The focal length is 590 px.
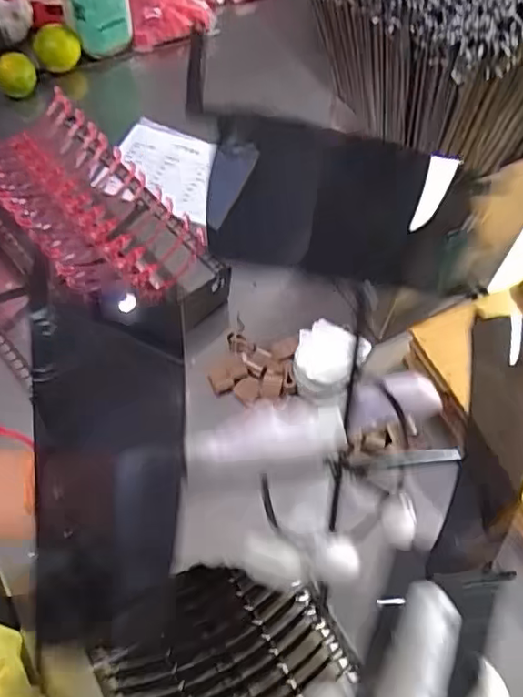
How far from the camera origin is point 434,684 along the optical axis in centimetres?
26.0

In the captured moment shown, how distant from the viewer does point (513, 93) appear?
0.445m

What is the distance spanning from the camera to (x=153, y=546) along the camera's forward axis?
0.320m

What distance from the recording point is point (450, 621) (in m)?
0.279

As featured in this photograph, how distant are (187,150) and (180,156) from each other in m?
0.014

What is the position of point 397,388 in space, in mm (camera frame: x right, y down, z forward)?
(64, 23, 292)

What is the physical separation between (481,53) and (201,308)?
347mm

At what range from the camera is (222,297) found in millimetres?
654

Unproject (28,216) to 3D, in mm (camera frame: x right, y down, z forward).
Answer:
(-250, -130, 632)

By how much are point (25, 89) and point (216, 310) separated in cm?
46.2

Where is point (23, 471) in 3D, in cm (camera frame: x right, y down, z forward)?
(-13.7, 7.3, 31.7)

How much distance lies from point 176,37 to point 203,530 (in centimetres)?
83.7

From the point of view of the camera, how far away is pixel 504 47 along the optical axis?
0.403 metres

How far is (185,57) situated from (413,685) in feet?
2.955

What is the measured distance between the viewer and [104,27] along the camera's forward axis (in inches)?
34.45

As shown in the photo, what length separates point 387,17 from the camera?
1.451ft

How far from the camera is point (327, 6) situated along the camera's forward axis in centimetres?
48.7

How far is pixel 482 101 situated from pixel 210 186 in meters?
0.425
